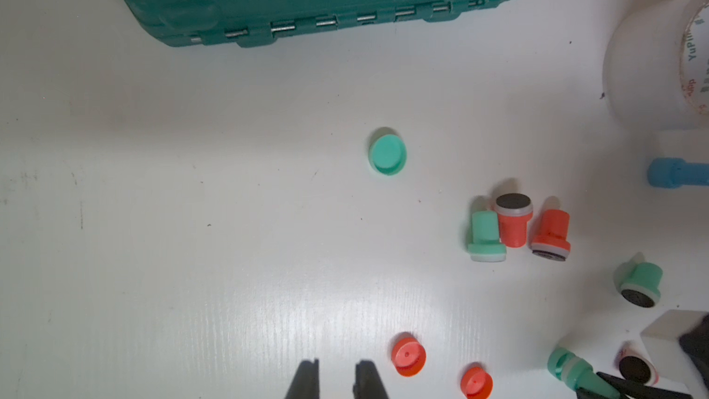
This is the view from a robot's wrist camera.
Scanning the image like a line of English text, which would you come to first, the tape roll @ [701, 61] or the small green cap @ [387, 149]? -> The small green cap
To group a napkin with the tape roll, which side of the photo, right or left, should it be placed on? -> Right
